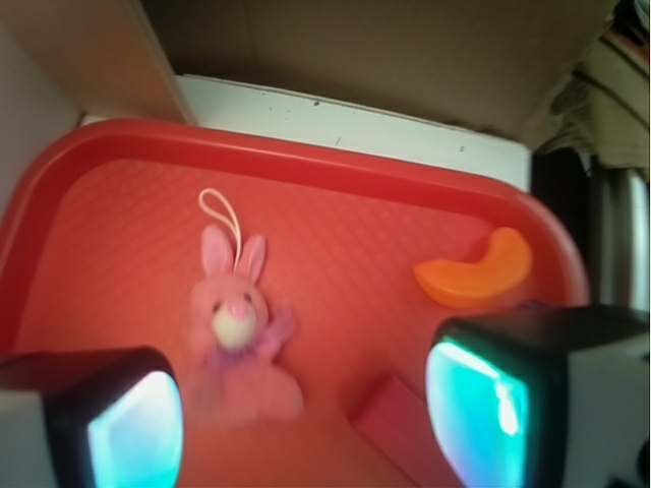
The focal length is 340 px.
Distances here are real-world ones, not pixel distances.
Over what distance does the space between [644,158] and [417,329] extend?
158 mm

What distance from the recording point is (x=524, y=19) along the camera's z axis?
0.133 meters

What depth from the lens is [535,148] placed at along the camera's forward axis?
0.197m

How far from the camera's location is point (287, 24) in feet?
0.531

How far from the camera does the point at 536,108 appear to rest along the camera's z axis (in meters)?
0.176

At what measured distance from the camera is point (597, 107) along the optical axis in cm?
17.9

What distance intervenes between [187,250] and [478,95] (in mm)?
176

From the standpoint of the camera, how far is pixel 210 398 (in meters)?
0.128

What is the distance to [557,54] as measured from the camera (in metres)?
0.143

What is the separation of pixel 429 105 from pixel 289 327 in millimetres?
149

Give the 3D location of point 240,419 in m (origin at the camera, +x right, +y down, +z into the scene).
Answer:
(-0.028, 0.069, 0.134)

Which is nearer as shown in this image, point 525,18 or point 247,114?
point 525,18

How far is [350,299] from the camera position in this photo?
0.166m

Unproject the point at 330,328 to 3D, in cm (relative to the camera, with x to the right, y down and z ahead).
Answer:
(1.0, 3.9, 16.2)

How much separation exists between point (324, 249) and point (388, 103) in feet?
0.322

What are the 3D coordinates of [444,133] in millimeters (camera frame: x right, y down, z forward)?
(81, -69, 198)

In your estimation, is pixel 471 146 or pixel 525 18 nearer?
pixel 525 18

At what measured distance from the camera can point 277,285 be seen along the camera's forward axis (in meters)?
0.167

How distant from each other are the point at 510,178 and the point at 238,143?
157 mm

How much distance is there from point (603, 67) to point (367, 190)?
0.568 ft
